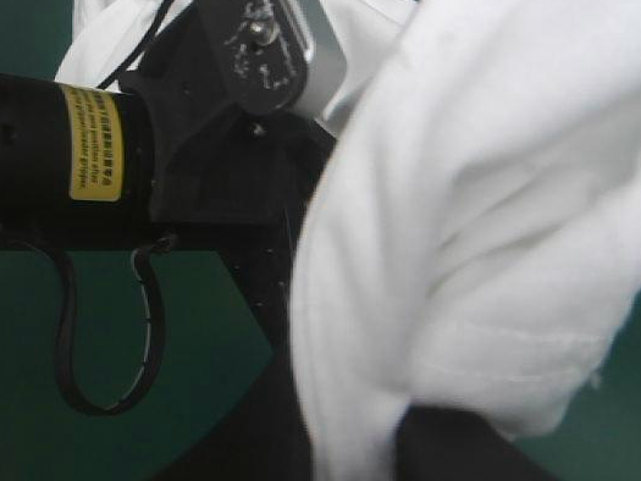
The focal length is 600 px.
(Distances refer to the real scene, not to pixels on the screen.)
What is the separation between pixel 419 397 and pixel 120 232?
0.485 feet

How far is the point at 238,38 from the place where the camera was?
16.4 centimetres

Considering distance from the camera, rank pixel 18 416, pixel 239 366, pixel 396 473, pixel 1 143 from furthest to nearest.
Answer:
pixel 18 416 > pixel 239 366 > pixel 1 143 > pixel 396 473

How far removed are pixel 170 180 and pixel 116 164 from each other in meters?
0.017

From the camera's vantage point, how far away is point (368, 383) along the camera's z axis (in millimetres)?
91

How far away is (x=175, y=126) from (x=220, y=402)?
0.762ft

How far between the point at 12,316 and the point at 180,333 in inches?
7.29

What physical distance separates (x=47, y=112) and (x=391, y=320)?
14.1 centimetres

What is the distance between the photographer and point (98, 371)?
1.446ft

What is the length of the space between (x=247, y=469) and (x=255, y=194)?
0.143 meters

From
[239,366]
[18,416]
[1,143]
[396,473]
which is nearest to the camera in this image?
[396,473]

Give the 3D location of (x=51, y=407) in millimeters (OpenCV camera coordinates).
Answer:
(-198, 122, 468)

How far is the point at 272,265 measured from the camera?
8.41 inches

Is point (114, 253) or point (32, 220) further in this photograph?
point (114, 253)

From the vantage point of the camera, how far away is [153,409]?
411mm

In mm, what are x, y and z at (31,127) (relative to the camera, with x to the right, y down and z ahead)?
(-86, -34, 182)

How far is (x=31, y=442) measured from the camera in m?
0.478

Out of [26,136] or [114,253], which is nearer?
[26,136]

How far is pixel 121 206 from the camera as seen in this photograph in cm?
19.9

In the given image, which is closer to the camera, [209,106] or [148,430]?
[209,106]

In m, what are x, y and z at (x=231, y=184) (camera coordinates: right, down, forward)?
(-0.030, -0.019, 0.204)

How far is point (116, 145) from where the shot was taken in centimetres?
19.3

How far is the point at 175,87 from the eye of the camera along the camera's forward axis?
19.4 centimetres
